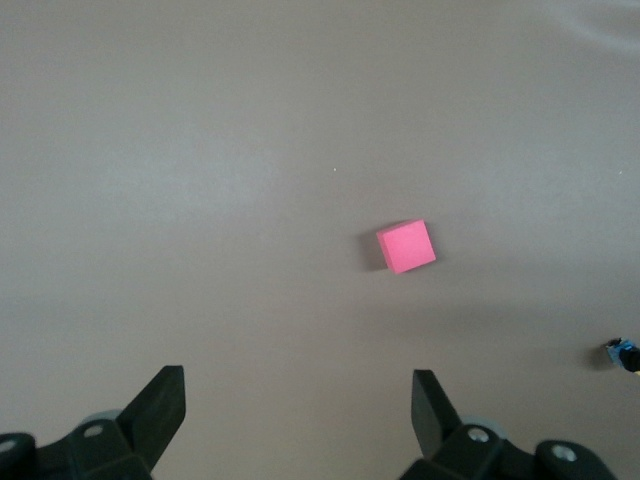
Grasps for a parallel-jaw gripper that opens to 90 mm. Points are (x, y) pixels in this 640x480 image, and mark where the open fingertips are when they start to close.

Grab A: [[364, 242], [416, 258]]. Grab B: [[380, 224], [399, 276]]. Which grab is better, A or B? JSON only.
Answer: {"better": "B", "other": "finger_hits_object"}

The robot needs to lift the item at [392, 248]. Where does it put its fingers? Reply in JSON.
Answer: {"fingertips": [[378, 254], [430, 236]]}

